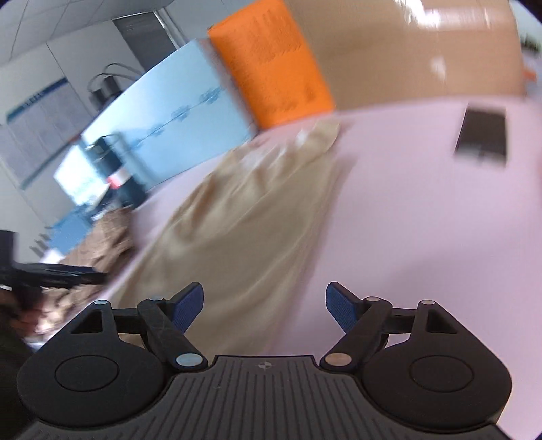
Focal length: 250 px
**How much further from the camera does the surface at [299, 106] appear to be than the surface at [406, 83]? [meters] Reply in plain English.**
0.160 m behind.

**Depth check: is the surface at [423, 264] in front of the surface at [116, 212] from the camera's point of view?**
yes

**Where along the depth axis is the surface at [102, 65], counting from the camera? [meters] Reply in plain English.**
Looks like 2.090 m.

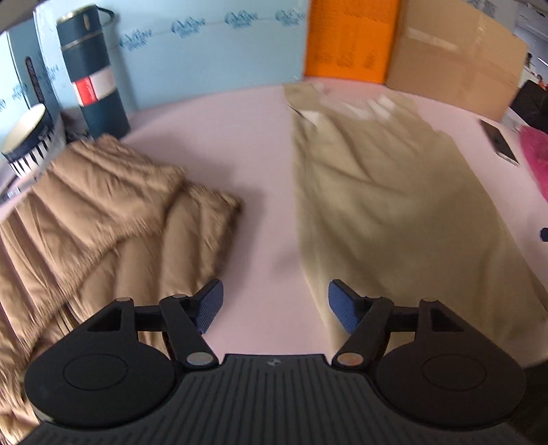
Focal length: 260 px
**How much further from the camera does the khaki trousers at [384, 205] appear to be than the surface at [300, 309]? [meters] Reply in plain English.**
0.065 m behind.

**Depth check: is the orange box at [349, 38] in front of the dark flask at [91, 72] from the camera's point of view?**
no

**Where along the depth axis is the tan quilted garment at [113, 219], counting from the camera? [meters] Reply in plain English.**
Looks like 0.204 m.

